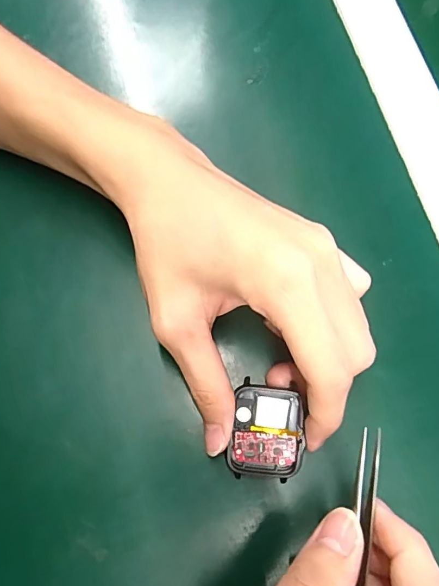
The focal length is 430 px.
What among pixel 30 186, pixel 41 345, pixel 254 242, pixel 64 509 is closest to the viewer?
pixel 254 242

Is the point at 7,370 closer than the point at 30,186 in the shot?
Yes

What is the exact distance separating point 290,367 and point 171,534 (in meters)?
0.10

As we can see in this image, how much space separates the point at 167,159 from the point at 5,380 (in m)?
0.14

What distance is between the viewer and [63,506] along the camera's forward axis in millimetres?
200

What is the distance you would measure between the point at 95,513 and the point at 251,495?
7.6cm

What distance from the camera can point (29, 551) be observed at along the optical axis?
19.4 cm

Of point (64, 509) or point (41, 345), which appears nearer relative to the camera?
point (64, 509)

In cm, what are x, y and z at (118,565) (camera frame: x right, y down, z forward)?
(-4.7, 12.9, 19.2)

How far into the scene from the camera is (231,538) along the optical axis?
197 millimetres

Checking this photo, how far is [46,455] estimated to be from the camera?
8.24 inches

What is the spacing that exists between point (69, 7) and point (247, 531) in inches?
13.40

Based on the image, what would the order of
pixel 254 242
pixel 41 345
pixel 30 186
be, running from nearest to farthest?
pixel 254 242 < pixel 41 345 < pixel 30 186

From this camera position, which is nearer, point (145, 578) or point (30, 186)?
point (145, 578)

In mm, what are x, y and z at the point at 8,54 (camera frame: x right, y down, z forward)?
(-104, -116, 226)

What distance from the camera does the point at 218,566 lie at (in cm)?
19.3

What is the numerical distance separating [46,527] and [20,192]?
0.592 feet

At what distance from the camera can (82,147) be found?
20.8cm

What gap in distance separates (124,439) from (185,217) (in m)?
0.12

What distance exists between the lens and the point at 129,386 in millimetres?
226

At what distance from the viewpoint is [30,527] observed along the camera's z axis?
0.20 metres

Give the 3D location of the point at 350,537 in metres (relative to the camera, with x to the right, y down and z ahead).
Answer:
(0.050, 0.093, 0.156)

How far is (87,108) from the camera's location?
0.22 metres
